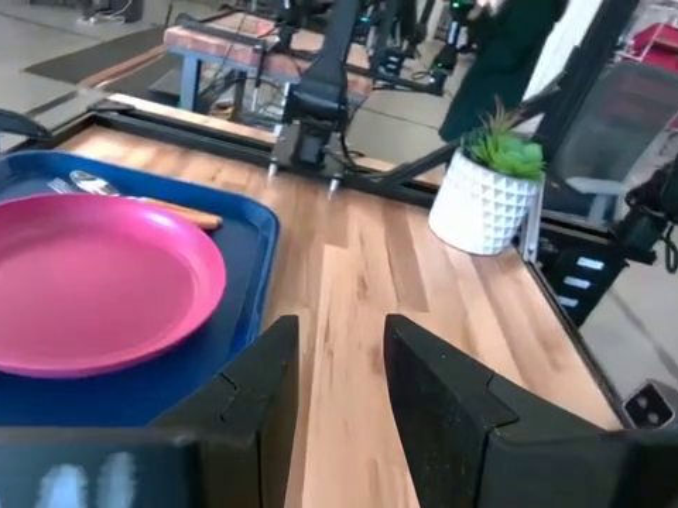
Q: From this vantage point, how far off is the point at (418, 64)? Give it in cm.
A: Approx. 204.6 centimetres.
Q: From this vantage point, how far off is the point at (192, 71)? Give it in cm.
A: Approx. 172.0 centimetres.
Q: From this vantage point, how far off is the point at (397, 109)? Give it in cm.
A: Approx. 395.9 centimetres.
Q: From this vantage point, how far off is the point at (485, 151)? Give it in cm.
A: Approx. 66.8 centimetres.
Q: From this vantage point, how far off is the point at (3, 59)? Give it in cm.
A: Approx. 325.6 centimetres.
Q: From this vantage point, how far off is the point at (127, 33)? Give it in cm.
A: Approx. 485.5 centimetres.
